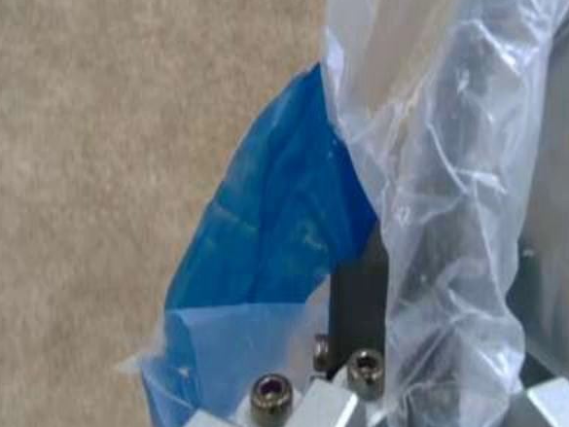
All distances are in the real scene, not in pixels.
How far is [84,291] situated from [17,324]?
57mm

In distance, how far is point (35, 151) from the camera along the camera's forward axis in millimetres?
524

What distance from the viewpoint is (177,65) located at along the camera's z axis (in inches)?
22.58

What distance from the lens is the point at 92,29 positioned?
1.924ft

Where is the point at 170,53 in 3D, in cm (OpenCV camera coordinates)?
(-12.8, -13.7, 57.9)

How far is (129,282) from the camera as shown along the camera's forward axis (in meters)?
0.476

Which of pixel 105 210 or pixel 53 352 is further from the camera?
pixel 105 210

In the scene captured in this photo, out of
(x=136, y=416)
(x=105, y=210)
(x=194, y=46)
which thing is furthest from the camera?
(x=194, y=46)

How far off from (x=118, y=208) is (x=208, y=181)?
0.090 meters

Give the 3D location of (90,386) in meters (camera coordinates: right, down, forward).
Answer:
(-0.169, 0.115, 0.437)

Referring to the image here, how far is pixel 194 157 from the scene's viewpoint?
530 millimetres

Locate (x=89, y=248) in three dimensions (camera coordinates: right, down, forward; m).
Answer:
(-0.185, 0.026, 0.487)

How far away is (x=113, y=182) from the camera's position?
1.689 feet

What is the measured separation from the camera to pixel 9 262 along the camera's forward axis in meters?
0.477

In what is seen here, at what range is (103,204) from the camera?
19.89 inches

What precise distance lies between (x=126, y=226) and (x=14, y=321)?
0.114m

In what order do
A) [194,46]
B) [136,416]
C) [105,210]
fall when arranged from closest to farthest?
[136,416] → [105,210] → [194,46]

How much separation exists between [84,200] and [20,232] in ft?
0.193

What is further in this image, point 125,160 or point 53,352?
point 125,160

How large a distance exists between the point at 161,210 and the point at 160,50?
0.159 metres

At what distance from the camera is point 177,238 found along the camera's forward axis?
49.4cm

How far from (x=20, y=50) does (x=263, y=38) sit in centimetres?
26.4
